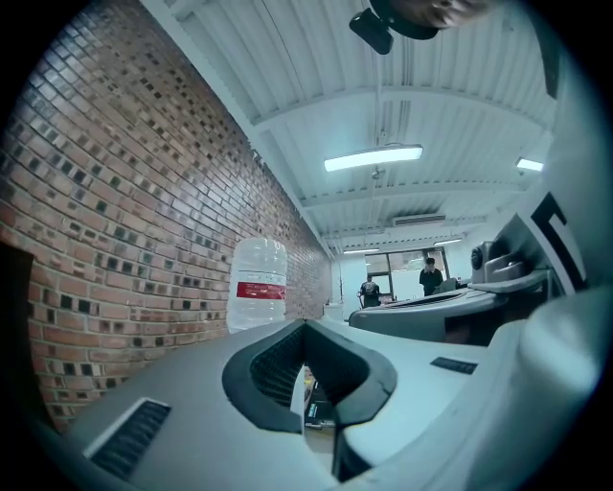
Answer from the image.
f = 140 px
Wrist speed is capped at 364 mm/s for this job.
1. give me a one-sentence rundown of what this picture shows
A fisheye view of a room with a brick wall on the left, a large clear plastic bottle with a red label, pale curved surfaces in front, and two people in the background under a white ribbed ceiling.
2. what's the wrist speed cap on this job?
364 mm/s
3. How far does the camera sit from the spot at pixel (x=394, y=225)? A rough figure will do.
around 11 feet
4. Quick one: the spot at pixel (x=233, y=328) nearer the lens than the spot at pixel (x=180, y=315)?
yes
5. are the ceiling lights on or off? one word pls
On
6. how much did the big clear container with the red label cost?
Can't tell from the photo
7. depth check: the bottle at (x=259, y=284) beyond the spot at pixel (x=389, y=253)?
no
